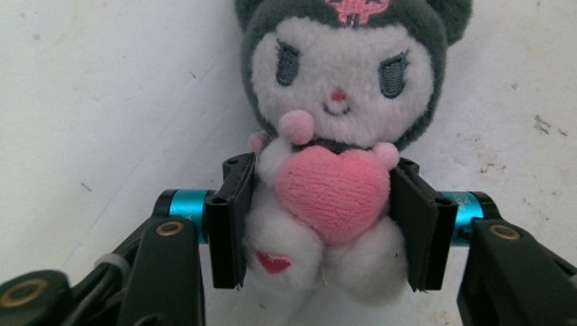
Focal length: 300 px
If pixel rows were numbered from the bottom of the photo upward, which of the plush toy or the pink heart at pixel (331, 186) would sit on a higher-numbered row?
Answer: The plush toy.
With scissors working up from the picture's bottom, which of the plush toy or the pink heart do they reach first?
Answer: The pink heart.
